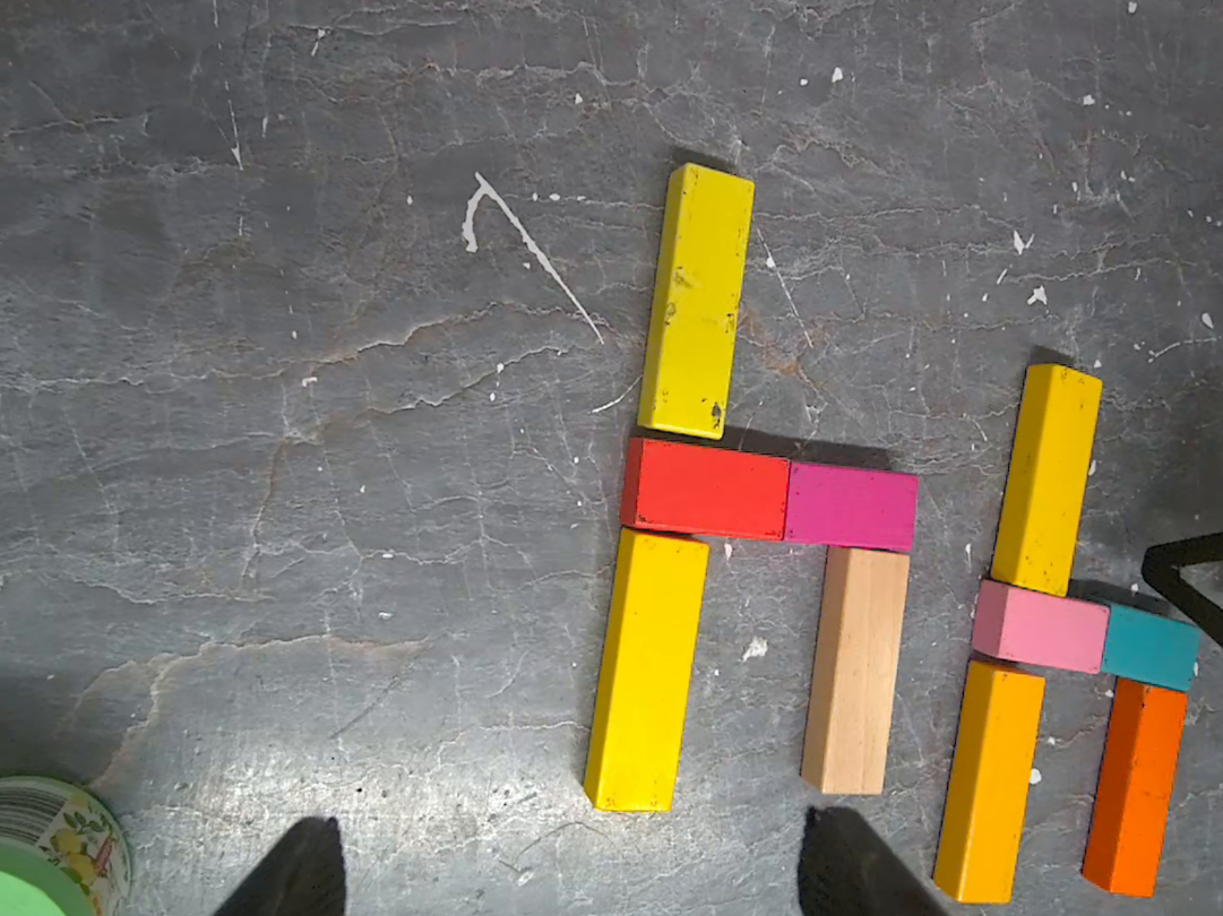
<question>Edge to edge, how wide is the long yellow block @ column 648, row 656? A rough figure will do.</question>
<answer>3cm</answer>
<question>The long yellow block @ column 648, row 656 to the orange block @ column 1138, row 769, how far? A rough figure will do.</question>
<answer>25cm</answer>
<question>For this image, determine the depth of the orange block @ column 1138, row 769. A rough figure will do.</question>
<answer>34cm</answer>
